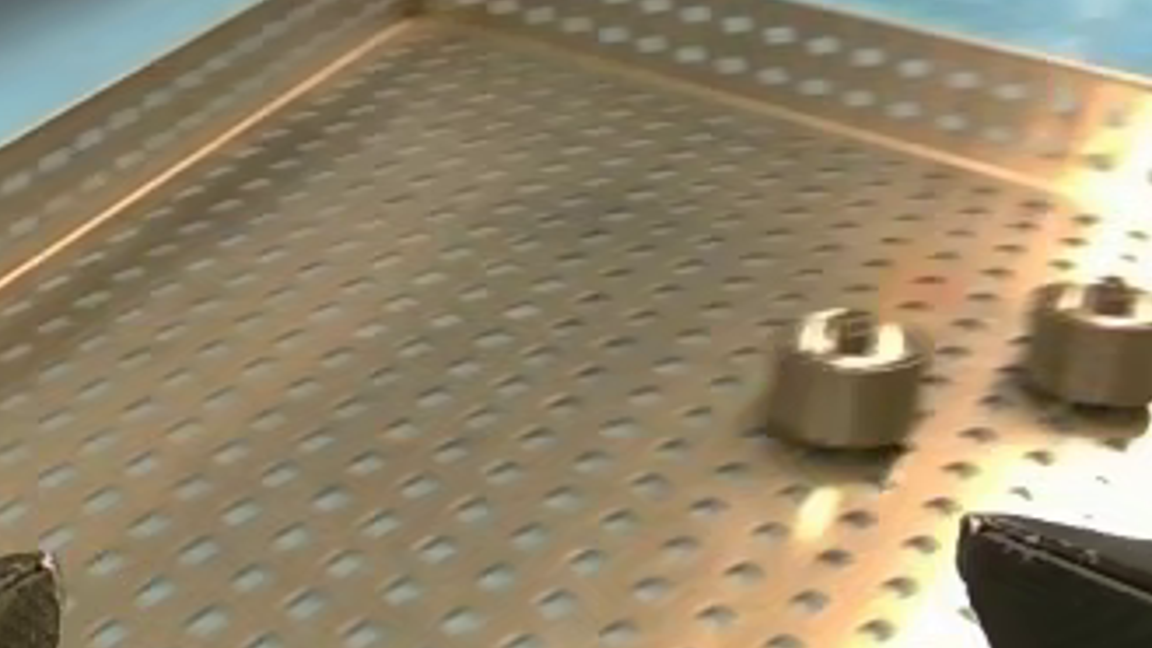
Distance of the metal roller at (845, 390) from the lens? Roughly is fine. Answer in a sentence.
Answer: The camera is 33 cm from the metal roller at (845, 390).
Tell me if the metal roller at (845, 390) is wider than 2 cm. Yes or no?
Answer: Yes.
